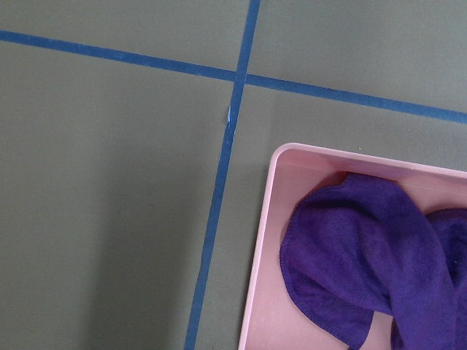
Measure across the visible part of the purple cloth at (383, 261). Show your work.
Actual size ≈ 14.7 cm
Edges: (280, 258), (445, 263)
Size in the image = √((445 - 280)² + (263 - 258)²) = 165 px
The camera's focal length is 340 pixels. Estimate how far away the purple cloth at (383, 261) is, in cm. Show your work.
Distance = focal length × actual size / size in the image = 340 × 14.7 / 165 = 30.3 cm
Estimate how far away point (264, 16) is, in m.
0.333
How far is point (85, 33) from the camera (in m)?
0.338
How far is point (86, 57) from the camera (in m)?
0.338
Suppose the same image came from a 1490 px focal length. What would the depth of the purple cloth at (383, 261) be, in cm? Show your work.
Distance = focal length × actual size / size in the image = 1490 × 14.7 / 165 = 132.7 cm
